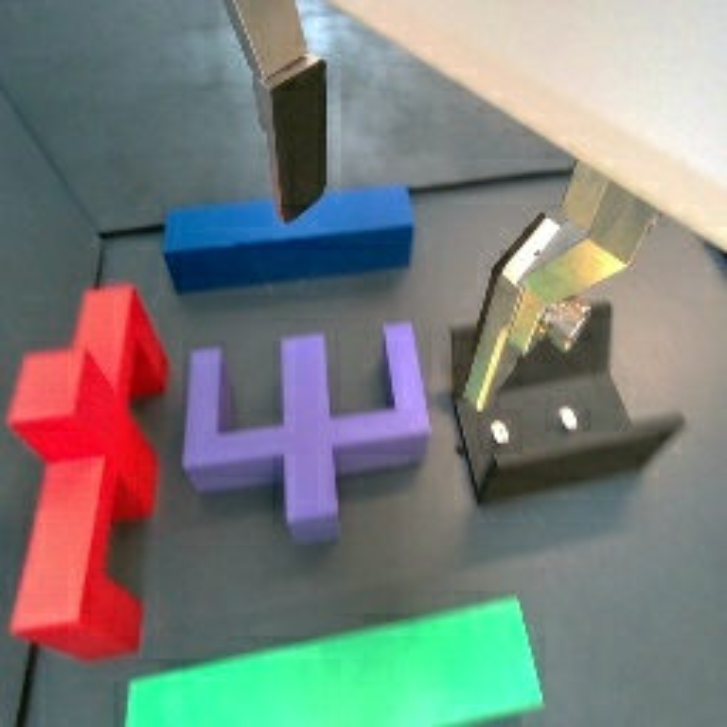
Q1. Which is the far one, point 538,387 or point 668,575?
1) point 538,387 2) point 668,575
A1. 1

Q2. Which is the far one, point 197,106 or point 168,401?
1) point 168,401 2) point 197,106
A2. 2

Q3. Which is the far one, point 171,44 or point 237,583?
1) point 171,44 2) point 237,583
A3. 1

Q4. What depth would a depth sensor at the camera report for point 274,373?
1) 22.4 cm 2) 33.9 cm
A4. 2

